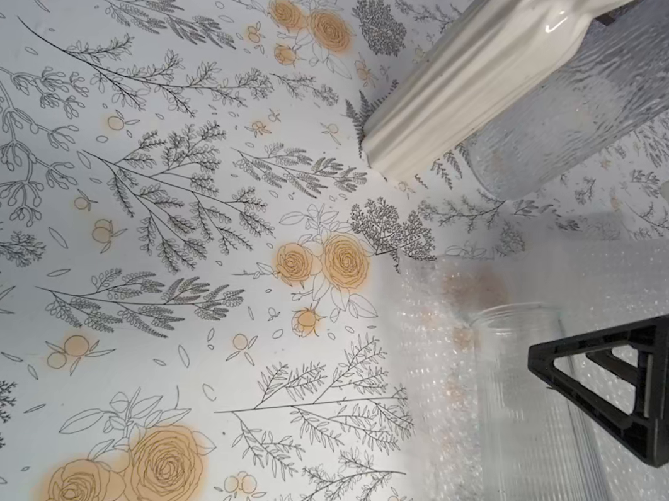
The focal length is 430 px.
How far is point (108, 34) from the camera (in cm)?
27.3
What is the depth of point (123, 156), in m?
0.259
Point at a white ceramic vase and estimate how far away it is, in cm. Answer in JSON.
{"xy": [479, 73], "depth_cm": 24.7}
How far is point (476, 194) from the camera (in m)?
0.392
